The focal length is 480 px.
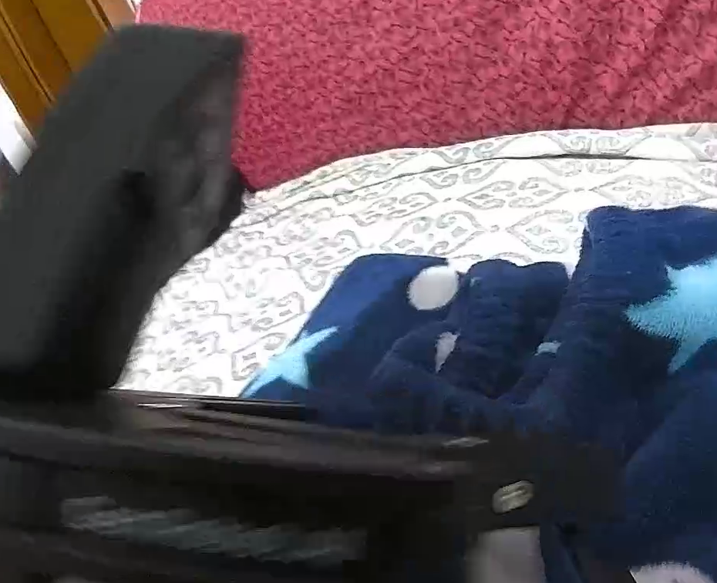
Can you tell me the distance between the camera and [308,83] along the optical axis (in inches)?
22.78

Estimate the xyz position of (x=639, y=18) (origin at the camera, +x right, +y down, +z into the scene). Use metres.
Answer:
(0.258, -0.296, 0.361)

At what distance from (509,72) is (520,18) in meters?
0.066

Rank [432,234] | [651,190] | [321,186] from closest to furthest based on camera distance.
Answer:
[651,190], [432,234], [321,186]

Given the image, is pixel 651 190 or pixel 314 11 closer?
pixel 651 190

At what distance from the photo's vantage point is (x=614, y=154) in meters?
0.422

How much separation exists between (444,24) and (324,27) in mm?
144

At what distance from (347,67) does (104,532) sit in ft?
1.904

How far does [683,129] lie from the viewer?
1.308 ft

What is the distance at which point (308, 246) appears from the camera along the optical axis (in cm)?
57.8

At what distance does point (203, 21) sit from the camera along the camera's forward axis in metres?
0.558

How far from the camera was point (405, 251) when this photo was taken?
0.466 metres

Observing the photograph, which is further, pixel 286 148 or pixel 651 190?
pixel 286 148

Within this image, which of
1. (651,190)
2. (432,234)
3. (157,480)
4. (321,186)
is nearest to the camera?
(157,480)

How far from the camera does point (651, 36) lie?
365mm

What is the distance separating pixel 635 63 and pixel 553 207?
0.195m

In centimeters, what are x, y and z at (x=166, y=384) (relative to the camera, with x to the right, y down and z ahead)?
(-22.4, 9.6, 50.9)

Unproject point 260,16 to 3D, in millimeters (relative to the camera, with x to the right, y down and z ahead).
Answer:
(-135, -358, 529)

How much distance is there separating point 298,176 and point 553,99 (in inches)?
14.70

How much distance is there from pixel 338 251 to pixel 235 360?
6.46 inches

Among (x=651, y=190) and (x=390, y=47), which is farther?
(x=390, y=47)

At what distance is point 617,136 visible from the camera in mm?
435

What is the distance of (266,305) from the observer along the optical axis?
0.519 m
